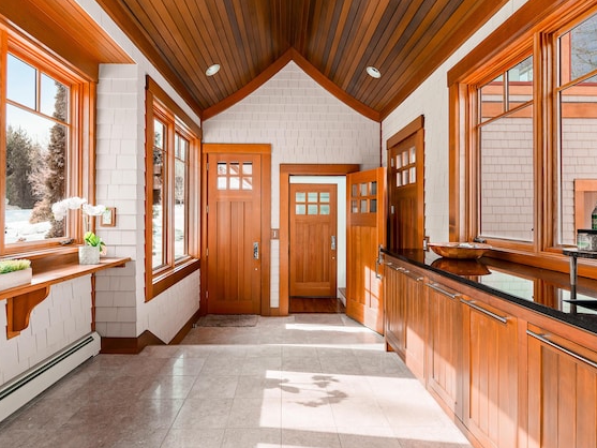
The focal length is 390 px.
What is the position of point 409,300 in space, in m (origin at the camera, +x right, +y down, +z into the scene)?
(0.84, 0.58, 2.95)

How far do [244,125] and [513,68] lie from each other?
3.73 metres

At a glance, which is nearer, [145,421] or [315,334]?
[145,421]

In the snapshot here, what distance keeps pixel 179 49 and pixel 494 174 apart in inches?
126

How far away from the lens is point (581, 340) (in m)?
1.25

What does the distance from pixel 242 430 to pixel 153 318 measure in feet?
6.36

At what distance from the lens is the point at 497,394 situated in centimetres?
175

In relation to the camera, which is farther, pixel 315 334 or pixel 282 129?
pixel 282 129

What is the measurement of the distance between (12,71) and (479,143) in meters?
3.46

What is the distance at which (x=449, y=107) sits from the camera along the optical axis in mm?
3452

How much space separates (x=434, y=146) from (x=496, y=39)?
1262 mm

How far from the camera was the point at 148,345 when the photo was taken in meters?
3.68

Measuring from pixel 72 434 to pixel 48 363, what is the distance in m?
0.75

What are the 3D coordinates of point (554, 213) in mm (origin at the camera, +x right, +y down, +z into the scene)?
(1536, -61, 2344)

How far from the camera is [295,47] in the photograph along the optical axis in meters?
5.59

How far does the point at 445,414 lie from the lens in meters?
2.48

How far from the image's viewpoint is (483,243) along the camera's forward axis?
3072mm

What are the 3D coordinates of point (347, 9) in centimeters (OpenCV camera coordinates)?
(47, -205, 377)

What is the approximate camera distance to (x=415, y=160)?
4.50m

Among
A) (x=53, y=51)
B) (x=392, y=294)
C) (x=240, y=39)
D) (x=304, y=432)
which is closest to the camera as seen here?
(x=304, y=432)

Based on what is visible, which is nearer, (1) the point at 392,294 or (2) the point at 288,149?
(1) the point at 392,294

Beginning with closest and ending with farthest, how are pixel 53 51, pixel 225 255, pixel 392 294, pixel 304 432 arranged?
pixel 304 432 → pixel 53 51 → pixel 392 294 → pixel 225 255

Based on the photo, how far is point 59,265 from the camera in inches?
116
